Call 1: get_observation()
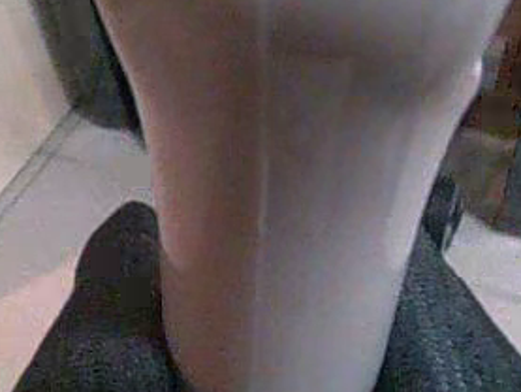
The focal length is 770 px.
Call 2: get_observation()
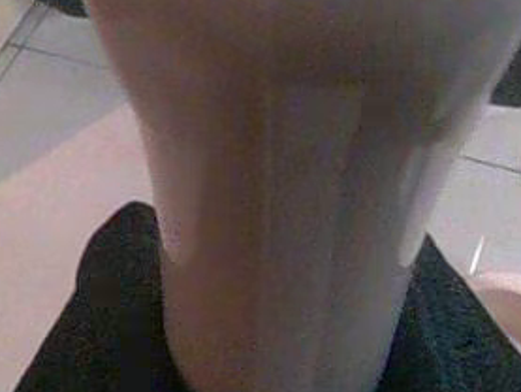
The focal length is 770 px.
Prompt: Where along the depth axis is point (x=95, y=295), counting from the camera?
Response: Its depth is about 7 centimeters.

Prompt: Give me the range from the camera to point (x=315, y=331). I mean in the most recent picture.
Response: About 6 centimeters from the camera.

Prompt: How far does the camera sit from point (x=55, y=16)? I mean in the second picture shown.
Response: It's roughly 117 centimeters from the lens.

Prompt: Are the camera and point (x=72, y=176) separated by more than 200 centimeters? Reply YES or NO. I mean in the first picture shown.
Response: NO.

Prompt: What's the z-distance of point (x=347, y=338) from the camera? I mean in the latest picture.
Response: That's 6 centimeters.

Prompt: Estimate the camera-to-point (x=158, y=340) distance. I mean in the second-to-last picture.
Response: 7 centimeters from the camera.

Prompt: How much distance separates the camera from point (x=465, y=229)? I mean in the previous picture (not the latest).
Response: Close to 103 centimeters.

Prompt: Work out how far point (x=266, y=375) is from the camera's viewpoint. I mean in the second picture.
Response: It's 6 centimeters away.

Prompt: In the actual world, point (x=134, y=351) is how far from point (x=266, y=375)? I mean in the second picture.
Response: 1 centimeter

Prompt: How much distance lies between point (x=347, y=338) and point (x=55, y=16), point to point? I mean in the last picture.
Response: Best guess: 119 centimeters.

